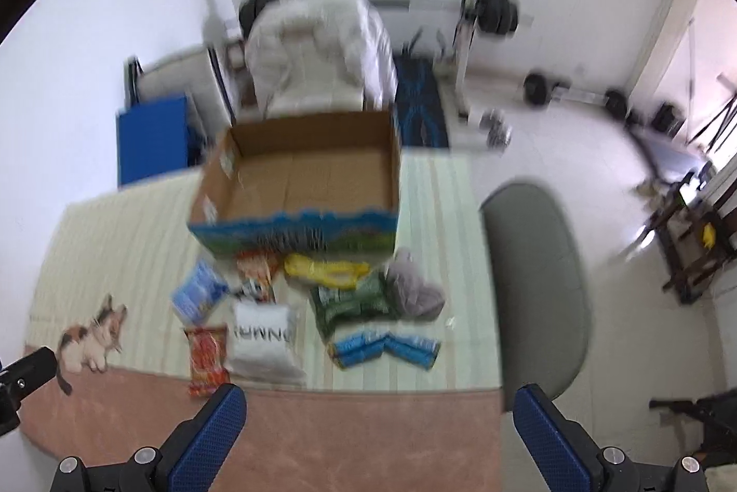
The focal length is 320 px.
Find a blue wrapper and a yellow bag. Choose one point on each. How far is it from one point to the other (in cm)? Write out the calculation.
Blue wrapper: at (391, 346), depth ~ 50.1 cm
Yellow bag: at (325, 269), depth ~ 53.7 cm
Difference in the image plane ~ 16.7 cm
Depth difference = 53.7 - 50.1 = 3.6 cm
Straight-line distance = sqrt(difference in the image plane**2 + depth difference**2) = sqrt(16.7**2 + 3.6**2) = 17.1 cm
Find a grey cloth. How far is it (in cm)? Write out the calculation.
Position in the image: (416, 289)
Opposite edges: (387, 265), (434, 320)
Apparent size = sqrt((434 - 387)**2 + (320 - 265)**2) = 72 px
Physical size ~ 12.3 cm
Distance from the camera = focal length * physical size / apparent size = 320 * 12.3 / 72 = 54.7 cm
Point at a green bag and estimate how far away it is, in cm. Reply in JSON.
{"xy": [353, 302], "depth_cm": 51.8}
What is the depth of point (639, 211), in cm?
144.7
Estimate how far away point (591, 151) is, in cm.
162.0
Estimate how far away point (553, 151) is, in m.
1.60
